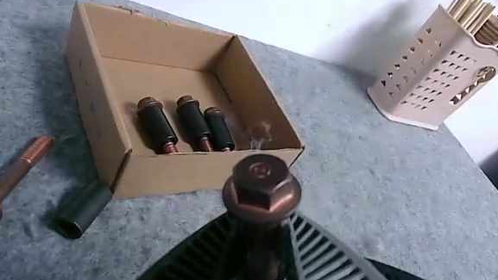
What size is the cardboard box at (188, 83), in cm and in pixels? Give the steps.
Actual size ≈ 16.2 cm
Edges: (81, 116), (254, 64)
Apparent size = sqrt((254 - 81)^2 + (116 - 64)^2) = 181 px
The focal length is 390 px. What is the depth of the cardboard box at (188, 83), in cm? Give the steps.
Distance from the camera = focal length * actual size / apparent size = 390 * 16.2 / 181 = 34.9 cm
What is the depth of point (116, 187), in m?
0.25
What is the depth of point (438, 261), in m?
0.40
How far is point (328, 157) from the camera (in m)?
0.43
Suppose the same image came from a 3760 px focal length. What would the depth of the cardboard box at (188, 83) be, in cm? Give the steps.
Distance from the camera = focal length * actual size / apparent size = 3760 * 16.2 / 181 = 336.5 cm
